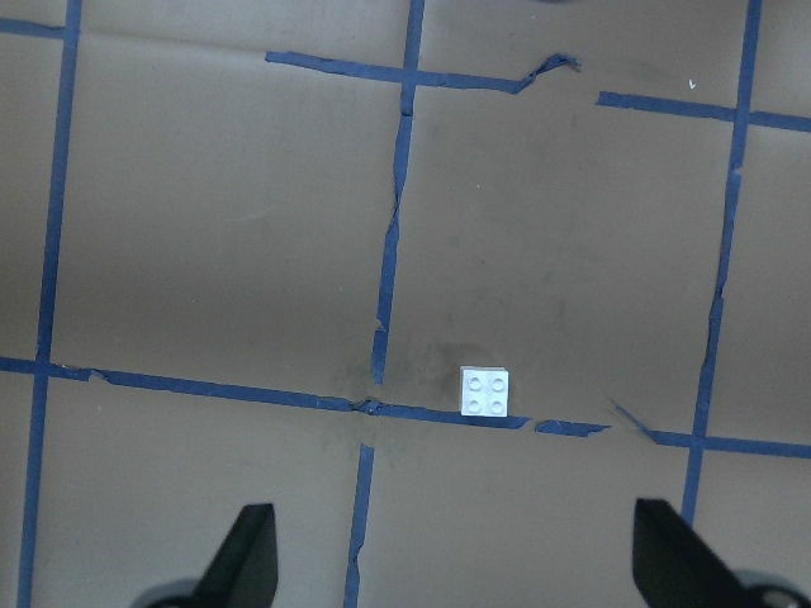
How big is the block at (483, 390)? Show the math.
Physical span ≈ 3.3 cm
Opposite edges: (483, 416), (484, 368)
Apparent span = √((484 - 483)² + (416 - 368)²) = 48 px
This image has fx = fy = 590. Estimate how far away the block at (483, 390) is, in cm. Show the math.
Distance = focal length × physical span / apparent span = 590 × 3.3 / 48 = 40.6 cm
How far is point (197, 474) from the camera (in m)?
0.427
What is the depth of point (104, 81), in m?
0.413
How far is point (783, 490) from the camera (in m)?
0.434
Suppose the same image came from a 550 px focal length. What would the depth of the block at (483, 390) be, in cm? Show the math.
Distance = focal length × physical span / apparent span = 550 × 3.3 / 48 = 37.8 cm
